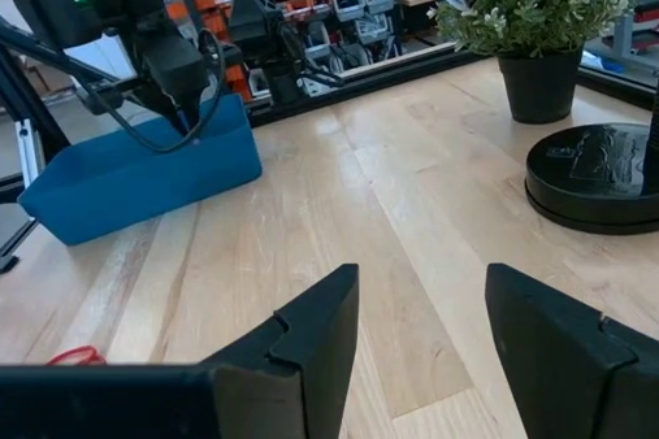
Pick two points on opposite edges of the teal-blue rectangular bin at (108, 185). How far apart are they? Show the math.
Actual size ≈ 23.8 cm
Opposite edges: (27, 211), (251, 133)
Size in the image = sqrt((251 - 27)^2 + (211 - 133)^2) = 237 px
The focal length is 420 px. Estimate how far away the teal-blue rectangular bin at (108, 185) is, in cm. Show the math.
Distance = focal length * actual size / size in the image = 420 * 23.8 / 237 = 42.2 cm
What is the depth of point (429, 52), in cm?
73.9
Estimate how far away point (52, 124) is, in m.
0.61
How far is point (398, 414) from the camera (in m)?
0.22
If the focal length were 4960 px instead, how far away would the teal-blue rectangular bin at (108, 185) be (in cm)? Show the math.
Distance = focal length * actual size / size in the image = 4960 * 23.8 / 237 = 498.1 cm
